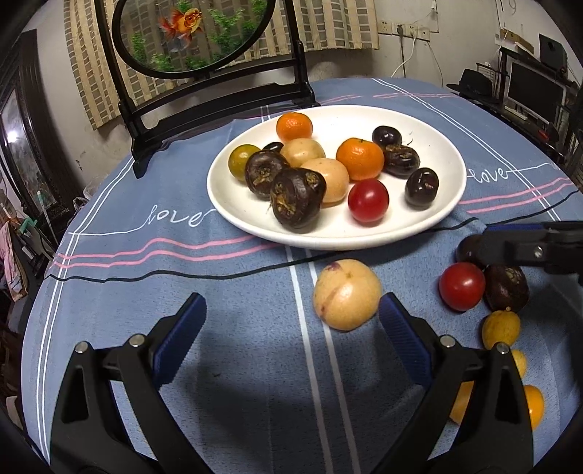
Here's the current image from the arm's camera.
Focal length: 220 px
the dark fruit located at [468, 250] depth from viewpoint (centimeters): 11.5
the spot at pixel [181, 58] depth (from camera) (centimeters): 27.3
depth reading for the spot at pixel [129, 325] (centimeters): 13.1
est. distance the dark fruit located at [468, 250] to the spot at pixel [100, 260] (centimeters): 33.9
depth to the spot at pixel [100, 260] (centimeters): 18.0
the spot at pixel [186, 294] depth (from camera) (centimeters): 14.4
the spot at pixel [248, 180] vs the spot at pixel [233, 68] nearer: spot at pixel [248, 180]
